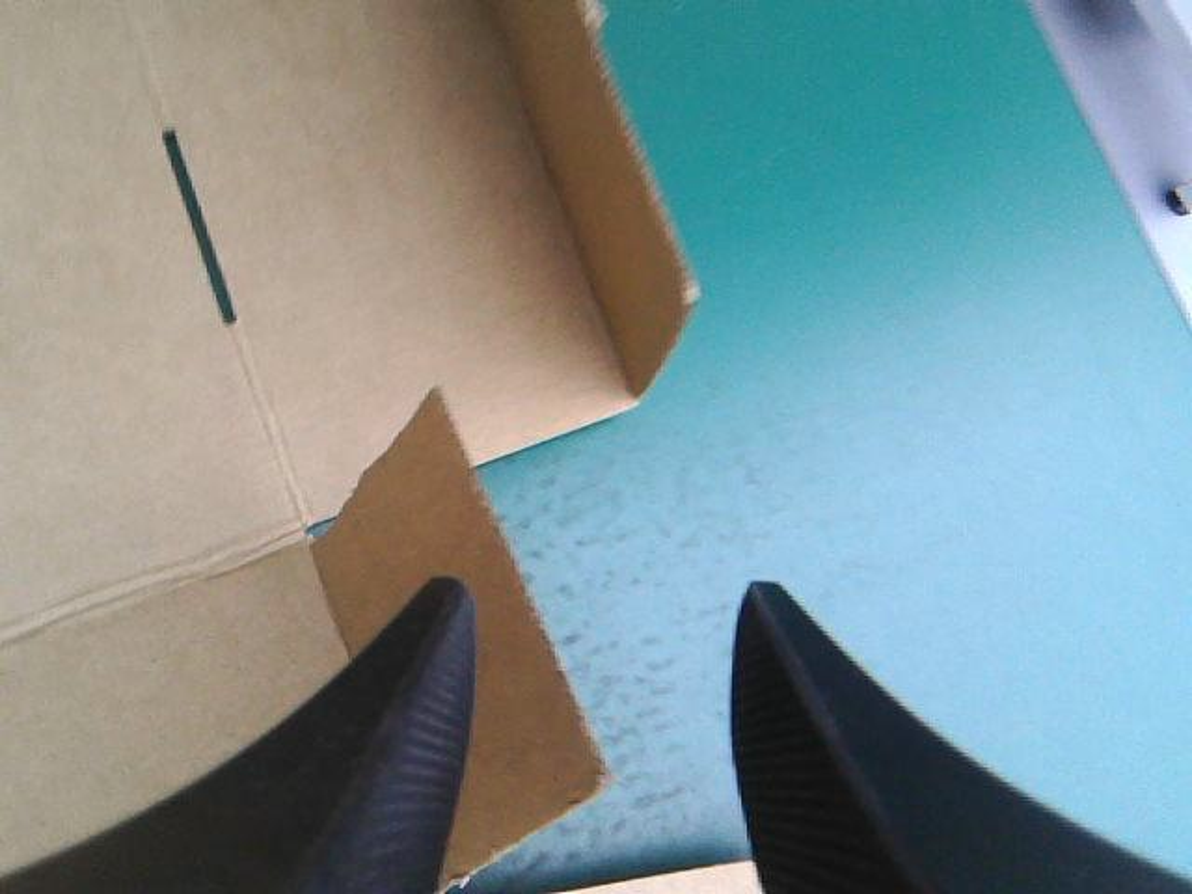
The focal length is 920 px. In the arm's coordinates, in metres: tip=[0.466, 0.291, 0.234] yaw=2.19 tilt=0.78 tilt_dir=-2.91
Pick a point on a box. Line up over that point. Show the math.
Box: at (403, 187)
Going straight down, the gripper lands at: (505, 666)
Gap right in the picture ~ -0.016 m
Gap up in the picture ~ 0.145 m
Picture right, in the arm's axes = (cos(yaw), sin(yaw)) = (cos(2.19), sin(2.19)) = (-0.580, 0.814)
Picture up, in the arm's axes = (-sin(yaw), cos(yaw)) = (-0.814, -0.580)
Move = gap right * picture right + gap up * picture up = -0.016 * (-0.580, 0.814) + 0.145 * (-0.814, -0.580) = (-0.109, -0.097) m
Goal = tip + move = (0.466, 0.291) + (-0.109, -0.097) = (0.357, 0.194) m
Length of the move = sqrt((-0.109)**2 + (-0.097)**2) = 0.146 m
Already lined up (within 0.02 m)? 0.146 >= 0.02, so no
